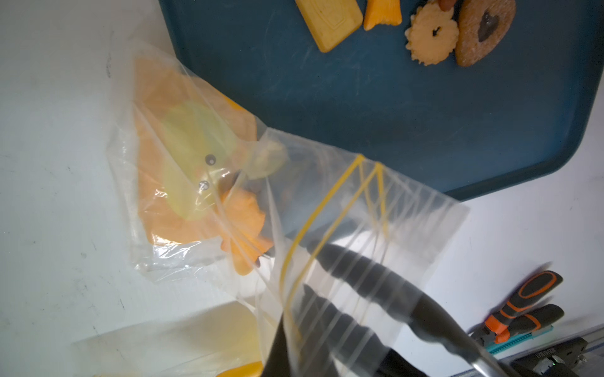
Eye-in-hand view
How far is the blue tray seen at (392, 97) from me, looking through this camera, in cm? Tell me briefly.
About 17.8 cm from the camera.
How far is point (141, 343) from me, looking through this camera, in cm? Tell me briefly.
About 20.7 cm from the camera.
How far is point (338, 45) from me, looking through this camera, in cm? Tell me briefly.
About 15.8 cm from the camera.
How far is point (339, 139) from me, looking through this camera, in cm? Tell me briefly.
About 18.0 cm from the camera.
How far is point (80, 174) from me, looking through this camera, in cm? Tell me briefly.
About 15.2 cm from the camera.
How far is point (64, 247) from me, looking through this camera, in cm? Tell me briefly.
About 16.5 cm from the camera.
